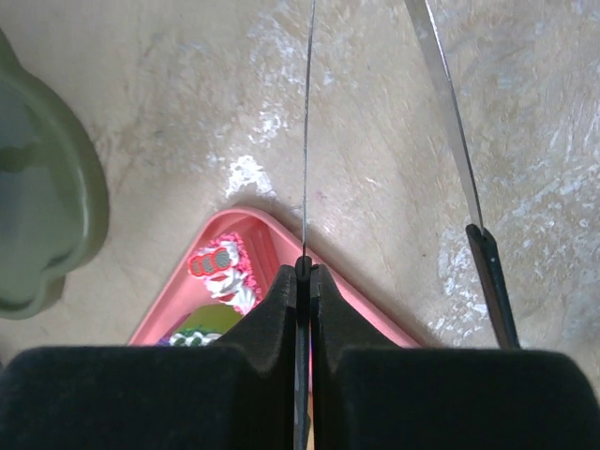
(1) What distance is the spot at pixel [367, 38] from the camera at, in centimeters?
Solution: 20.0
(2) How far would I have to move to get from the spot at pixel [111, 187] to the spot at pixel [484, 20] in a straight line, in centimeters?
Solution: 25.9
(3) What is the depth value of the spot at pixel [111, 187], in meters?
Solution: 0.300
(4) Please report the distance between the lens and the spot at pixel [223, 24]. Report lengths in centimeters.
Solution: 22.5
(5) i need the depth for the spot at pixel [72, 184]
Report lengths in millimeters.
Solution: 301
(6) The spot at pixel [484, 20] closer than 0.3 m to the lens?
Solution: yep
